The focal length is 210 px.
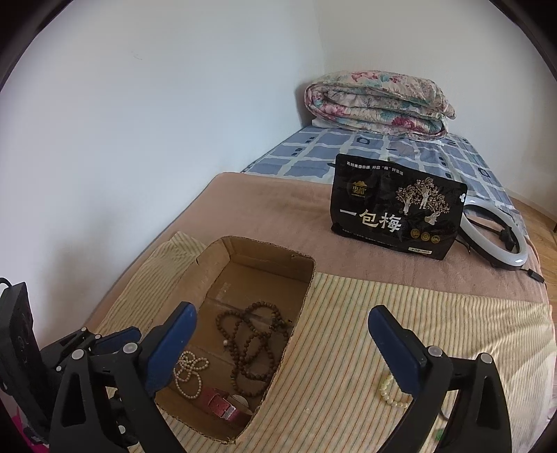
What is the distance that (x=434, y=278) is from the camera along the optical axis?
0.955 ft

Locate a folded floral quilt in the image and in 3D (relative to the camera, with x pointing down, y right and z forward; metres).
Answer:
[376,105], at (-0.639, 0.451, 0.775)

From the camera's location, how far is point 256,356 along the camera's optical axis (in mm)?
250

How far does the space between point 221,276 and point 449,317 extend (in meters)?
0.379

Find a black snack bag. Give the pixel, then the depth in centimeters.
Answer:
(397, 216), 31.9 centimeters

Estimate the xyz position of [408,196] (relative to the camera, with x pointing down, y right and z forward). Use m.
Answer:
(-0.075, 0.207, 0.296)

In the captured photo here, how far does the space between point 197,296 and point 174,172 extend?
34.7 cm

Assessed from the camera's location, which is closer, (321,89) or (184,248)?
(184,248)

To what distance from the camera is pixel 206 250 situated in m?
0.322

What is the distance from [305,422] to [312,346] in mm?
104

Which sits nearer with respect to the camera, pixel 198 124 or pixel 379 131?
pixel 198 124

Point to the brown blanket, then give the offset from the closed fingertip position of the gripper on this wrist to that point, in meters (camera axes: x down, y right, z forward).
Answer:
[265,209], offset (-0.111, -0.035, 0.359)

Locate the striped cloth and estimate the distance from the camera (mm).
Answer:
[348,331], 262 mm

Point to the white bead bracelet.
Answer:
(392, 392)

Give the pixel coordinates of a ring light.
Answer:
(498, 240)

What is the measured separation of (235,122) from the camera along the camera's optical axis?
0.621 m

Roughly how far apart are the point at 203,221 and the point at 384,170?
400mm

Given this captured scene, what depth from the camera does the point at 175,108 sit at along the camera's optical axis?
41.7 centimetres

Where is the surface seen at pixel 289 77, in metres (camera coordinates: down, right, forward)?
(-0.777, 0.044, 0.791)

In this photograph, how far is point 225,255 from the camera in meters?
0.358

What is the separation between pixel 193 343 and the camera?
0.270 m

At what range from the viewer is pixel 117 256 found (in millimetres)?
393

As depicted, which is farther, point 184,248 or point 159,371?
point 184,248
